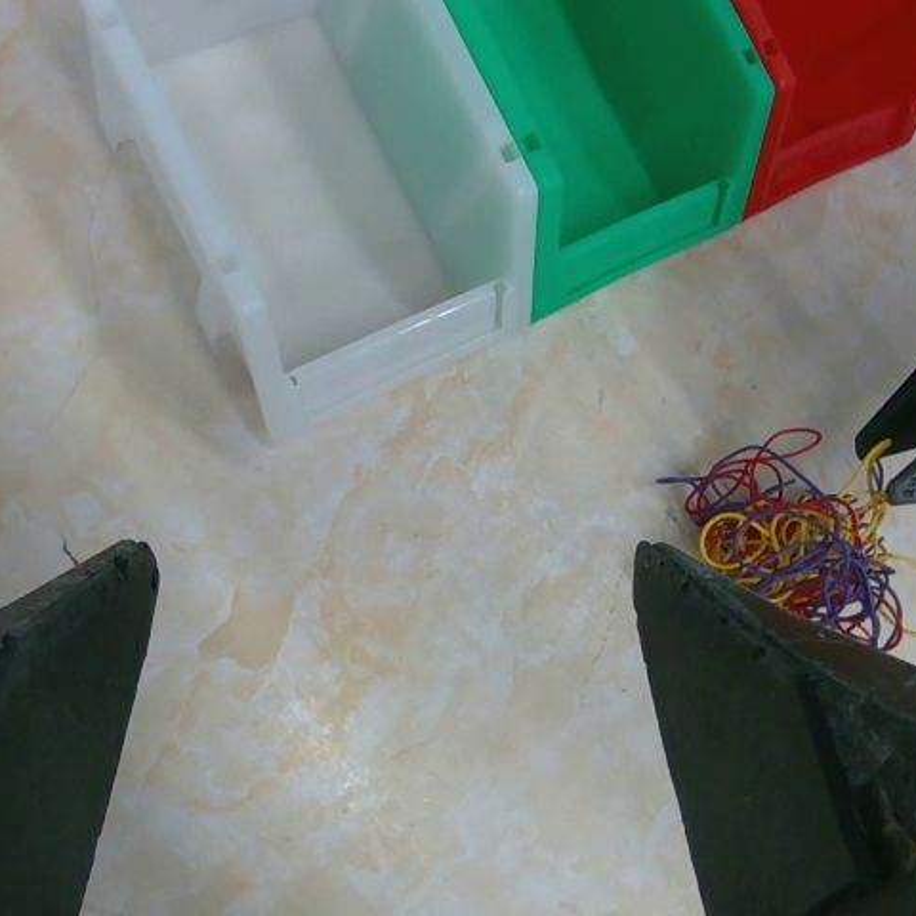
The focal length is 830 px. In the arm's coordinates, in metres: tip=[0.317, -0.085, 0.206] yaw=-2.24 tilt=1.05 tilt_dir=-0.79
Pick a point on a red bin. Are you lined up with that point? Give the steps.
Red bin: pixel (852, 52)
Spot straight below the gripper: (296, 583)
Error right in the image ≈ 0.268 m
Error up in the image ≈ 0.263 m
Image right, in the arm's axes = (cos(yaw), sin(yaw)) = (cos(-2.24), sin(-2.24)) = (-0.620, -0.784)
Image up, in the arm's axes = (-sin(yaw), cos(yaw)) = (0.784, -0.620)
Move = error right * image right + error up * image up = 0.268 * (-0.620, -0.784) + 0.263 * (0.784, -0.620) = (0.040, -0.373) m
Goal = tip + move = (0.317, -0.085) + (0.040, -0.373) = (0.357, -0.458) m
Distance to move = sqrt(0.040^2 + (-0.373)^2) = 0.375 m
Lined up (within 0.02 m)? 0.375 >= 0.02, so no
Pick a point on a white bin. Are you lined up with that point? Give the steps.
White bin: pixel (308, 113)
Spot straight below the gripper: (296, 583)
Error right in the image ≈ 0.000 m
Error up in the image ≈ 0.204 m
Image right, in the arm's axes = (cos(yaw), sin(yaw)) = (cos(-2.24), sin(-2.24)) = (-0.620, -0.784)
Image up, in the arm's axes = (-sin(yaw), cos(yaw)) = (0.784, -0.620)
Move = error right * image right + error up * image up = 0.000 * (-0.620, -0.784) + 0.204 * (0.784, -0.620) = (0.160, -0.126) m
Goal = tip + move = (0.317, -0.085) + (0.160, -0.126) = (0.477, -0.211) m
Distance to move = sqrt(0.160^2 + (-0.126)^2) = 0.204 m
Lined up (within 0.02 m)? 0.204 >= 0.02, so no
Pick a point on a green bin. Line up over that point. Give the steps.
Green bin: pixel (628, 81)
Spot straight below the gripper: (296, 583)
Error right in the image ≈ 0.148 m
Error up in the image ≈ 0.235 m
Image right, in the arm's axes = (cos(yaw), sin(yaw)) = (cos(-2.24), sin(-2.24)) = (-0.620, -0.784)
Image up, in the arm's axes = (-sin(yaw), cos(yaw)) = (0.784, -0.620)
Move = error right * image right + error up * image up = 0.148 * (-0.620, -0.784) + 0.235 * (0.784, -0.620) = (0.092, -0.262) m
Goal = tip + move = (0.317, -0.085) + (0.092, -0.262) = (0.409, -0.347) m
Distance to move = sqrt(0.092^2 + (-0.262)^2) = 0.278 m
Lined up to begin with (within 0.02 m)? 0.278 >= 0.02, so no
